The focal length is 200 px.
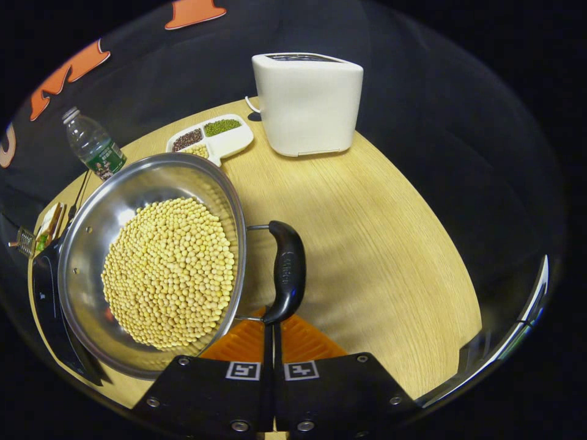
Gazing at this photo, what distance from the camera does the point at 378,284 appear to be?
0.570 ft

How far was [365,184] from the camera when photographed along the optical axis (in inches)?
9.40

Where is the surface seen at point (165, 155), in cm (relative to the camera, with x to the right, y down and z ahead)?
(-15.0, -9.0, 18.6)

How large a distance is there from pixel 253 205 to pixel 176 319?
171mm

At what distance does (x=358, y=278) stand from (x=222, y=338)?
13.9cm

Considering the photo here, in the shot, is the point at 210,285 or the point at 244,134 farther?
the point at 244,134

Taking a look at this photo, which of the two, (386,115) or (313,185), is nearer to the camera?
(313,185)

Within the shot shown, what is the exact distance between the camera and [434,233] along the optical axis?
0.199 metres

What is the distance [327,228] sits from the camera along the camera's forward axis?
208 millimetres

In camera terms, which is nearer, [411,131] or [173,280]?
[173,280]

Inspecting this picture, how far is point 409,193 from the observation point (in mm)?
230

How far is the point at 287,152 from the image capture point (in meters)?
0.246

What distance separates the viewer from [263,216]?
0.218 m

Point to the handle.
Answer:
(288, 272)

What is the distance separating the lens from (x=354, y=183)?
24.0cm

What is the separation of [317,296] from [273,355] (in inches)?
3.91

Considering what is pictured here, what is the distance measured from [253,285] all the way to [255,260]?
3.0cm

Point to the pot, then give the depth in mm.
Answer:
[153, 263], 179 mm

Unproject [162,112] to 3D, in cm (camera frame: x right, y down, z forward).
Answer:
(-36.2, -36.1, 38.4)

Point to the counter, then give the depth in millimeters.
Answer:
(379, 244), 196 millimeters
